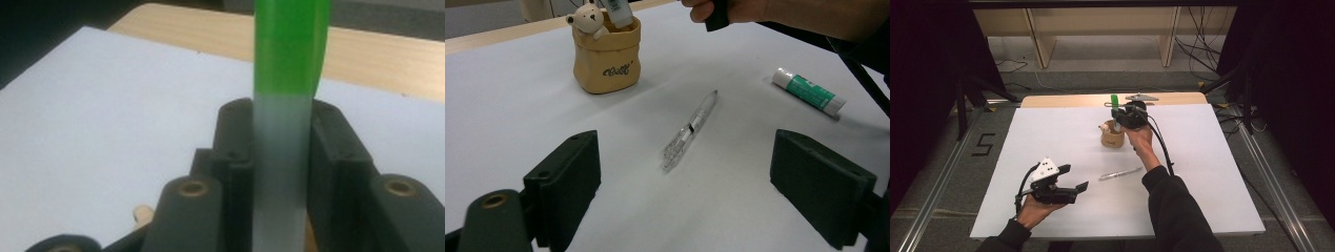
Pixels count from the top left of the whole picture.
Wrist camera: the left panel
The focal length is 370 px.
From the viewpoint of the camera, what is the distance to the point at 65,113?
1.187 feet

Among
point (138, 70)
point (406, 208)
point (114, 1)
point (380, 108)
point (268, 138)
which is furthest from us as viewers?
point (114, 1)

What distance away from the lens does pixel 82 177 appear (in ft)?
0.973

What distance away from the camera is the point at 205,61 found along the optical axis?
0.362 meters

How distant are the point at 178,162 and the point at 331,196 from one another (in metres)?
0.214

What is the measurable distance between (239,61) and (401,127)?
15.8 centimetres

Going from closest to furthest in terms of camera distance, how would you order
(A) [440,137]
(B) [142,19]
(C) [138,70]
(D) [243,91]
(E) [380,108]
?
(A) [440,137]
(E) [380,108]
(D) [243,91]
(C) [138,70]
(B) [142,19]

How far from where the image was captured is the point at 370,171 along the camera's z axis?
7.4 centimetres

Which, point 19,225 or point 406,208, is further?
point 19,225

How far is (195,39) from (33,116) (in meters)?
0.188

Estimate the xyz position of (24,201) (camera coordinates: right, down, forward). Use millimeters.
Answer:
(-152, 58, 296)

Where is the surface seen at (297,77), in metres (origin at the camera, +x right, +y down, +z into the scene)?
(0.016, -0.011, 0.079)

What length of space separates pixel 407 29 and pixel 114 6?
3.449ft

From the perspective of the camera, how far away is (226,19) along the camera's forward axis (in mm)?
445

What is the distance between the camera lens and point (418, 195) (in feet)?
0.221

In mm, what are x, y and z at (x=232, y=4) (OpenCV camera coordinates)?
(53, -603, 1797)

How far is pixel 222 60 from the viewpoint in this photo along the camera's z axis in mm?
356

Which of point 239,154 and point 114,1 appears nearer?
point 239,154

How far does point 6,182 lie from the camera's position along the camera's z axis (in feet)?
1.038

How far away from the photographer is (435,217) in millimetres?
61

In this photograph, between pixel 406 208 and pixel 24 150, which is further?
pixel 24 150

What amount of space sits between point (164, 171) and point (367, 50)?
0.216 metres

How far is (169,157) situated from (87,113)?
114 mm
